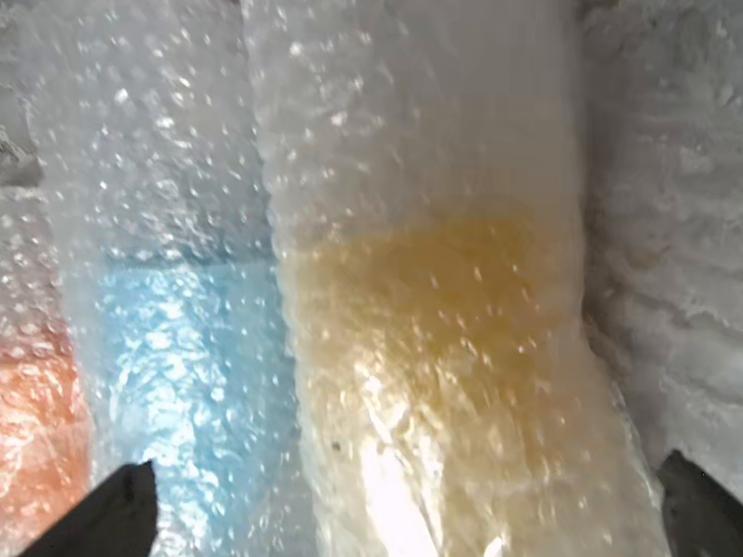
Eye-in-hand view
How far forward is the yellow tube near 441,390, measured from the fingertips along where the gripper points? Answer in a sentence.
Only counting the approach direction, the yellow tube near 441,390 is forward of the fingertip plane by 3 cm.
